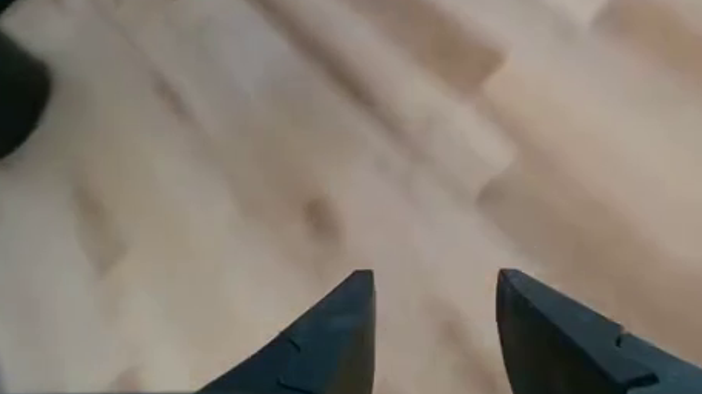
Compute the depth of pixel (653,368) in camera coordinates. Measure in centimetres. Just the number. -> 5.9
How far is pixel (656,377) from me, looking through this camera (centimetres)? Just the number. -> 5.7
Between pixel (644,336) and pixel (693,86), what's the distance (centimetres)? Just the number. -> 13.5
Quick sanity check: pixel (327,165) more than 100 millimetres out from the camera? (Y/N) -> Y
